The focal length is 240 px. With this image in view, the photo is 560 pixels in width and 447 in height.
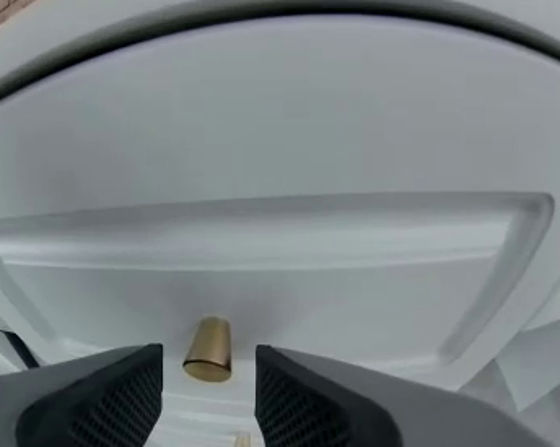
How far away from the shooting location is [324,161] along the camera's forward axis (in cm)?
6.8

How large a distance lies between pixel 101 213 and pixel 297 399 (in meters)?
0.09

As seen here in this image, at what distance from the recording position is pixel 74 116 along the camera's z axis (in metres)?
0.05

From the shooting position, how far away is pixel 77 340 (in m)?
0.12

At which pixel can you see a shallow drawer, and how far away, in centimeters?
(256, 252), 9.2 centimeters

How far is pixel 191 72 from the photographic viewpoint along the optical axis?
5.1 cm

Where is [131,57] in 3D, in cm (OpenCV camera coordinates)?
(-3.4, -4.2, 4.6)

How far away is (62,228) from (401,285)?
149 mm

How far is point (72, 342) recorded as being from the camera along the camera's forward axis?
12.3cm

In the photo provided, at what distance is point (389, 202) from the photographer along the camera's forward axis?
84 millimetres

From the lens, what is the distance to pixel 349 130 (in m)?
0.06

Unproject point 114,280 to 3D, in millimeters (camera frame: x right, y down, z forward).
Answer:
(-74, 27, 94)

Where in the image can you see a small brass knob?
(209, 351)

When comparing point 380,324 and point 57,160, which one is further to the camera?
point 380,324

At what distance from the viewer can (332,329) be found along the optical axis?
0.13m

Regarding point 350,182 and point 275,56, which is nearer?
point 275,56

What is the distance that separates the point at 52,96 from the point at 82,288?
95 millimetres

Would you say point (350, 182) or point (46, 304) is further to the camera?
point (46, 304)

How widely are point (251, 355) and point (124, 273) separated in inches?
3.28
